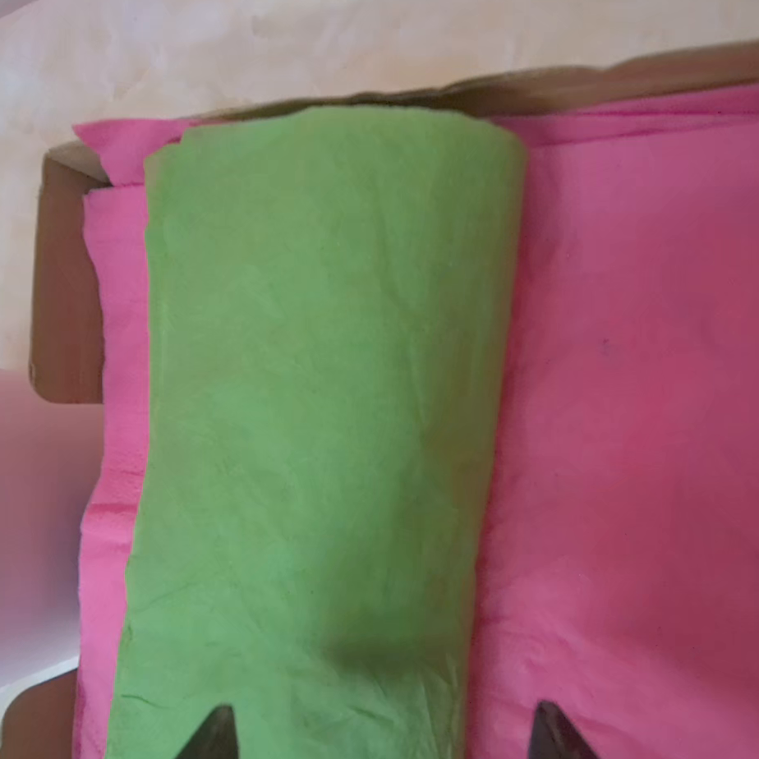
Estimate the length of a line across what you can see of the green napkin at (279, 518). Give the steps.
Actual span ≈ 7.6 cm
Endpoints: (140, 507), (478, 535)
Apparent span = sqrt((478 - 140)^2 + (535 - 507)^2) = 339 px
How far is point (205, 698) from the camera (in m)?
0.118
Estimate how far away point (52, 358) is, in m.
0.155
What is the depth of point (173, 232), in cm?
12.2
